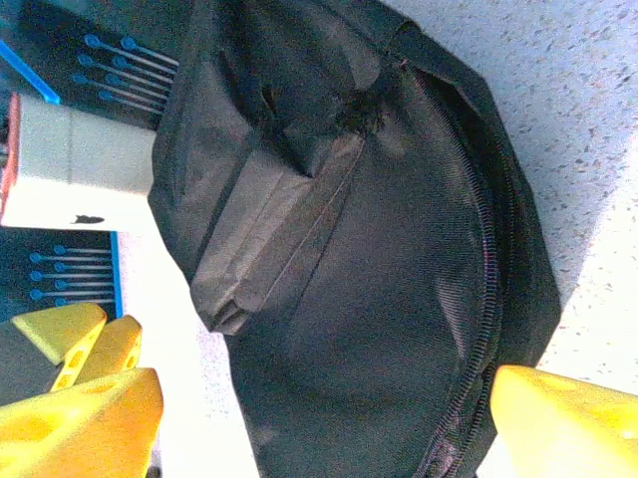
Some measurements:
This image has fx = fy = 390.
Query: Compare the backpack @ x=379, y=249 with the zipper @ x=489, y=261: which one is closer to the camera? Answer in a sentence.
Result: Of the two, the backpack @ x=379, y=249 and the zipper @ x=489, y=261, the one nearest the camera is the zipper.
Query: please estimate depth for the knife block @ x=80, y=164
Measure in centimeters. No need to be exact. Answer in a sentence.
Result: Seen from the camera, the knife block @ x=80, y=164 lies at a depth of 45cm.
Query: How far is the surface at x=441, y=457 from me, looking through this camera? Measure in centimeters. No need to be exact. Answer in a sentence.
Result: The distance between the lens and the surface at x=441, y=457 is 16cm.
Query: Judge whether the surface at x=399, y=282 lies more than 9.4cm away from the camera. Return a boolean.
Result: True
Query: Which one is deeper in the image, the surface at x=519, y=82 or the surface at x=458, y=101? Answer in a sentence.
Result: Of the pair the surface at x=458, y=101 and the surface at x=519, y=82, the one farther out is the surface at x=519, y=82.
